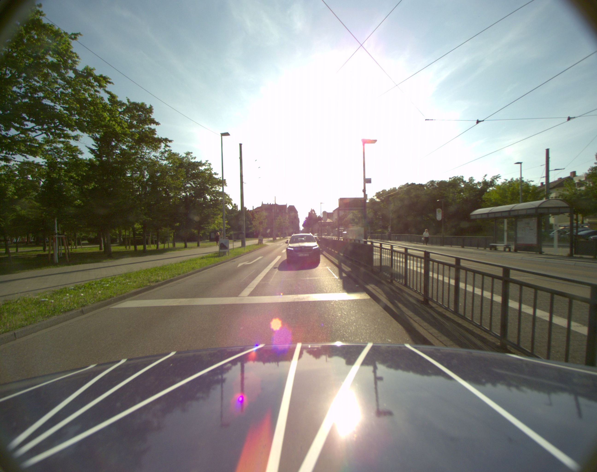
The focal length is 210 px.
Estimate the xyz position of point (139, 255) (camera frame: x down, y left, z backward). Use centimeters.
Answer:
(128, 1240, -1618)

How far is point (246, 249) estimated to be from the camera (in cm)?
2067

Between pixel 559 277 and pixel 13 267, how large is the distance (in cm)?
2371

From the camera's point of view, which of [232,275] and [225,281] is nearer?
[225,281]

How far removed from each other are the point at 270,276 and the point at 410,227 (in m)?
47.8

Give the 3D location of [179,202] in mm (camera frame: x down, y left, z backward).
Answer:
(-4336, 14381, -25139)

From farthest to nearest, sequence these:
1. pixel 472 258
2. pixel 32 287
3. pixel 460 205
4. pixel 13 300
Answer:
pixel 460 205 > pixel 472 258 > pixel 32 287 > pixel 13 300

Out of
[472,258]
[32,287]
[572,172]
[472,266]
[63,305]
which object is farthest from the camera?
[572,172]

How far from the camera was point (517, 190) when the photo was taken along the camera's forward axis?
25567 mm

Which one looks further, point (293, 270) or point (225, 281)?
point (293, 270)

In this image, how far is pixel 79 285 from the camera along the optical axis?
671cm

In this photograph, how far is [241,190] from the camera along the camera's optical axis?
22674 mm

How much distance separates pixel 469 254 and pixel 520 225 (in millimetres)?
3453

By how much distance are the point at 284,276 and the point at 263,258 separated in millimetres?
7007

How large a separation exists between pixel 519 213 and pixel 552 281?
7.29 metres

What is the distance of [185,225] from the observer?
2207cm

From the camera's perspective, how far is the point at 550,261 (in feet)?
31.5

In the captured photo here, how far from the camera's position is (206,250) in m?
19.6

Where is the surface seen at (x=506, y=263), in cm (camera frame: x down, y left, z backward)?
(122, -1019, -1034)

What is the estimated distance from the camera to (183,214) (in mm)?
21993

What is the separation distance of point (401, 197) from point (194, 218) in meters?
38.2

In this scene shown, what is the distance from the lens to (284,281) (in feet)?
23.9

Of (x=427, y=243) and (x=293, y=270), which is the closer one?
(x=293, y=270)
